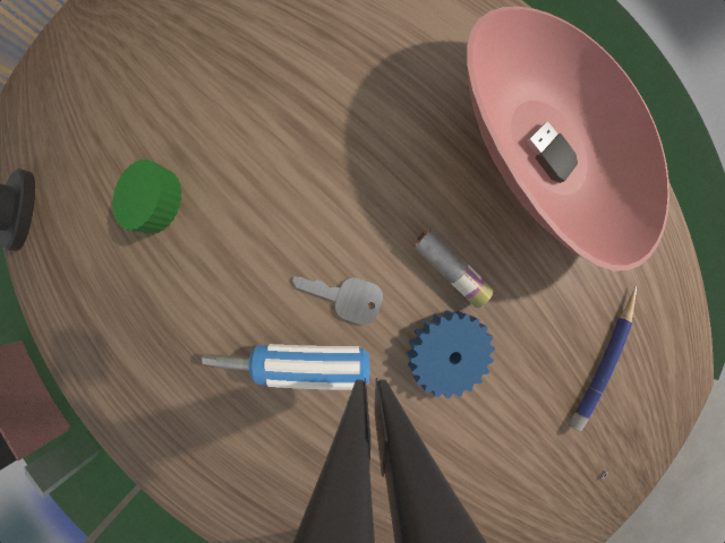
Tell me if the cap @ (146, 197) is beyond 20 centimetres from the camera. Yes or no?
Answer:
no
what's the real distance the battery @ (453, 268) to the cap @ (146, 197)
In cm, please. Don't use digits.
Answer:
eighteen centimetres
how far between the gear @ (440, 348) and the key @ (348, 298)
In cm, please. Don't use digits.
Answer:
six centimetres
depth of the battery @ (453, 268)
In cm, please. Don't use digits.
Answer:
fourteen centimetres
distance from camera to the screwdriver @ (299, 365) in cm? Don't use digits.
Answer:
thirteen centimetres
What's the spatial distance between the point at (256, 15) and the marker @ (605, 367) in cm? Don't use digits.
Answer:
thirty-nine centimetres
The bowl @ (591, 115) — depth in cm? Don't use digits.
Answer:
fifteen centimetres
